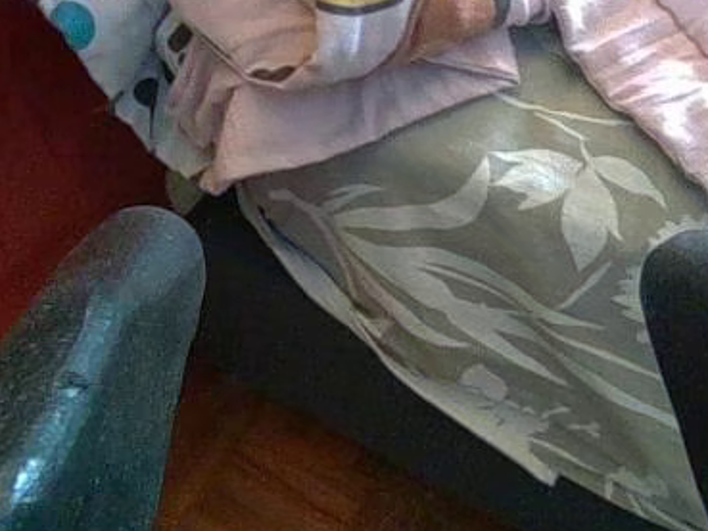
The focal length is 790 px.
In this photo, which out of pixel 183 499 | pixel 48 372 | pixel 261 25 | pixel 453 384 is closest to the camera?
pixel 48 372

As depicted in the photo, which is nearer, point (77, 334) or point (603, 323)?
point (77, 334)

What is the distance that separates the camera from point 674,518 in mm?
498

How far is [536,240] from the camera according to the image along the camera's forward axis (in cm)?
40.9

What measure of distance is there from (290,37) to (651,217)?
0.20 metres

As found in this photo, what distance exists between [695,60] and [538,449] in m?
0.27

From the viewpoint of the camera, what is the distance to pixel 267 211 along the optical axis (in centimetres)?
52.5

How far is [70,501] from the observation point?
0.06 m

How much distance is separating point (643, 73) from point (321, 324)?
0.937ft

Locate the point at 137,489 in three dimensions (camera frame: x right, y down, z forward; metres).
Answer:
(-0.021, 0.022, 0.077)

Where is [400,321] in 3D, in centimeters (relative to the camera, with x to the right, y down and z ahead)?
(2.9, 3.5, 49.6)

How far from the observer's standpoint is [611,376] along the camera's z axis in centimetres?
44.4

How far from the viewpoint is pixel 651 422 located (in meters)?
0.45

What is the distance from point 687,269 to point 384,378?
490mm

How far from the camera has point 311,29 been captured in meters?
0.36

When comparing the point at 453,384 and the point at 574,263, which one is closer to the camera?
the point at 574,263

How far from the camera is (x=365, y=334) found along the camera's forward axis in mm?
528

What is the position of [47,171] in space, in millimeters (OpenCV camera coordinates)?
(-214, -66, 537)

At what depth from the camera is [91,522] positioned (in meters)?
0.07

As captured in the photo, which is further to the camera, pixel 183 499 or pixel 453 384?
pixel 183 499

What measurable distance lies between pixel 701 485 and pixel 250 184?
1.478 ft

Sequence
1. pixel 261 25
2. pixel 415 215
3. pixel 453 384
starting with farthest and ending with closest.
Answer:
pixel 453 384
pixel 415 215
pixel 261 25

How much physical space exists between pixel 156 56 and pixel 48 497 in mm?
423
